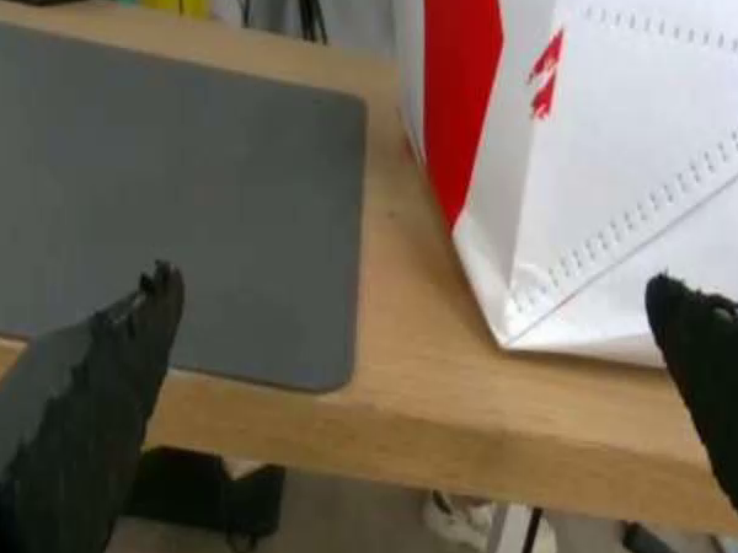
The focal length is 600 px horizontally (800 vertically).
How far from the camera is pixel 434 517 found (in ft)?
4.263

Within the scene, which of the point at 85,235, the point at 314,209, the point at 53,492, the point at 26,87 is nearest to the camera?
the point at 53,492

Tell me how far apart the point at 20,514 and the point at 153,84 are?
397mm

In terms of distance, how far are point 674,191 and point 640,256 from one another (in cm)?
2.0

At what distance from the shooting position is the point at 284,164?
364 mm

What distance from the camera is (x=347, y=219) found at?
1.010 ft

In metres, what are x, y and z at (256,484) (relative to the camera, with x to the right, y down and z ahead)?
(-0.225, 0.312, 1.187)

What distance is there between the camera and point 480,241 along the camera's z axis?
9.26 inches

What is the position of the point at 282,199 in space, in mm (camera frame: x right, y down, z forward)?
(-46, -30, 315)

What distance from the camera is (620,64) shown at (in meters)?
0.204

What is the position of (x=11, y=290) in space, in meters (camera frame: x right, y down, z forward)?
(-0.123, 0.004, 0.206)

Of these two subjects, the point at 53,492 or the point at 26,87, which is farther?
the point at 26,87

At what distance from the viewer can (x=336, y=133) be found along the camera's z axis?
1.450 feet

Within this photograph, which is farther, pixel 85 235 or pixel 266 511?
pixel 266 511

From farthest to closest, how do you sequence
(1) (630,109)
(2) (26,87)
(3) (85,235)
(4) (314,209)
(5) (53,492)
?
(2) (26,87) > (4) (314,209) > (3) (85,235) > (1) (630,109) > (5) (53,492)

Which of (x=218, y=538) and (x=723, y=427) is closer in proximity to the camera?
(x=723, y=427)

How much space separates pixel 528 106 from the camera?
0.212 metres

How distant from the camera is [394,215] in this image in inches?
12.90

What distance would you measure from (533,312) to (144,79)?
1.112 ft

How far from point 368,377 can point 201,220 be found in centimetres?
11.8

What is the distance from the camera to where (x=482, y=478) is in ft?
0.644

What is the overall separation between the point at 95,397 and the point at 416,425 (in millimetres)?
110

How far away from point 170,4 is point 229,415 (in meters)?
1.007
